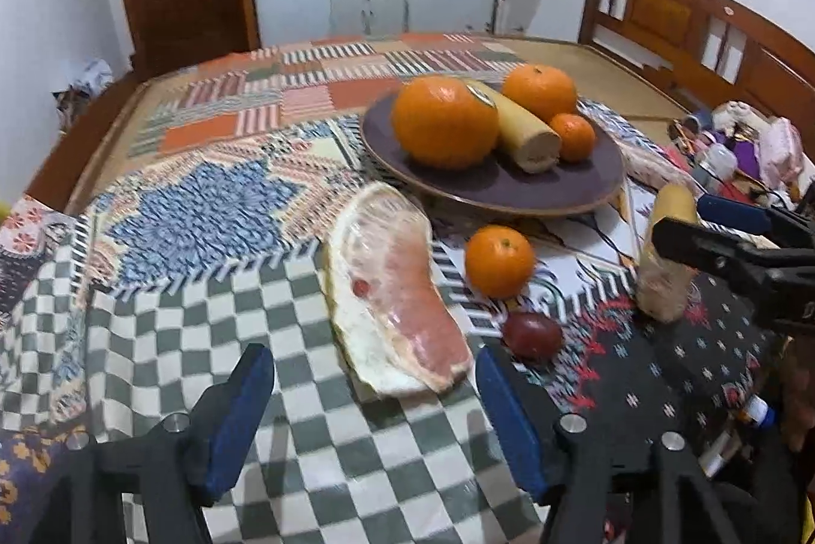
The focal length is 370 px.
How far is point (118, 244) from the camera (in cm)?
19.7
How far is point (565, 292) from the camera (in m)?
0.17
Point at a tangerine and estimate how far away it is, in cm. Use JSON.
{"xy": [500, 256], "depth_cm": 15.7}
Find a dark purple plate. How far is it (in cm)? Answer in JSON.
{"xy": [570, 188], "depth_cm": 21.5}
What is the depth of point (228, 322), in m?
0.17
